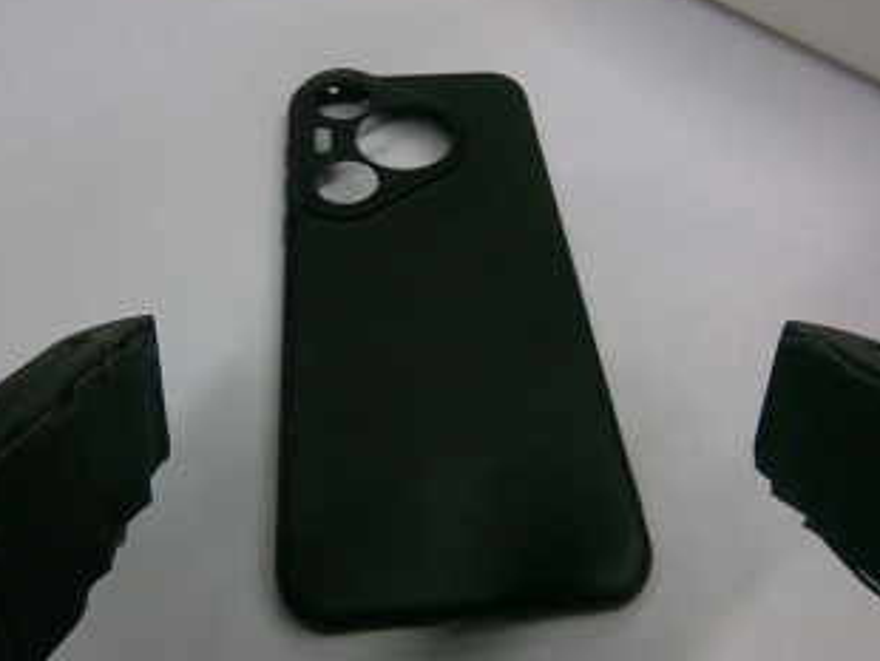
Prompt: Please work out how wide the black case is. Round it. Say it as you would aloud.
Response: eight centimetres

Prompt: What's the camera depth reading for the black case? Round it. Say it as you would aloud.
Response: fifteen centimetres

